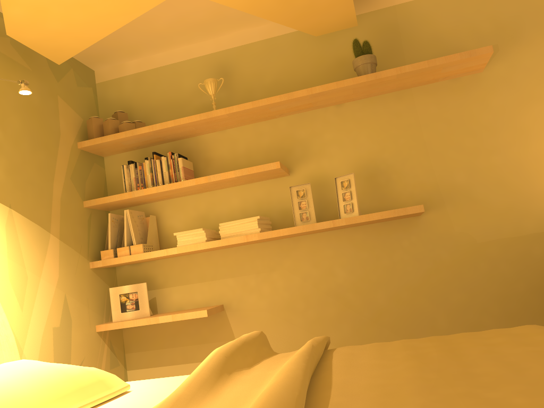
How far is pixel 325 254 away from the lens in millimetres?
2984

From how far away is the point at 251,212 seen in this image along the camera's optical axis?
3.12m

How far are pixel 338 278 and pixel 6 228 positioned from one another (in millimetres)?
1883

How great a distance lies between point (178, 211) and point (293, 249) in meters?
0.84

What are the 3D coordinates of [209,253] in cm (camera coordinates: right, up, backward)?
(-42, -33, -316)

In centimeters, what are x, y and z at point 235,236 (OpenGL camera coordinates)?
(-22, -20, -288)

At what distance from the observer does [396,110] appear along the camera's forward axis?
2971mm

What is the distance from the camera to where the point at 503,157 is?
2800 millimetres

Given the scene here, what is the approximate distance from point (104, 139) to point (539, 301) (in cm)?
283

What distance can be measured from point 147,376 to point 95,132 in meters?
1.67

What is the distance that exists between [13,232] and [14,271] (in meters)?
0.20

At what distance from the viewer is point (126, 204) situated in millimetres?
3216

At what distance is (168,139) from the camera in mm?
3237

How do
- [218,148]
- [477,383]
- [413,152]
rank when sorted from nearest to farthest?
[477,383] → [413,152] → [218,148]

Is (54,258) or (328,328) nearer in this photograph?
(54,258)

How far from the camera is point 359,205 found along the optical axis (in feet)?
9.73

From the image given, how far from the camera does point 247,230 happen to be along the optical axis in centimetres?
284

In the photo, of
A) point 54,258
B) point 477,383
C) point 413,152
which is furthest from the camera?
point 413,152

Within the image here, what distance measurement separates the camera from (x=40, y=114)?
2.82m

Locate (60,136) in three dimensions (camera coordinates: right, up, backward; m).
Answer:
(-1.33, 0.42, -2.97)

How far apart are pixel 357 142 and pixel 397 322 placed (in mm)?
1144

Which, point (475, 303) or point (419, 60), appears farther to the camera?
point (419, 60)

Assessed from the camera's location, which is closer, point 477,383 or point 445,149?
point 477,383
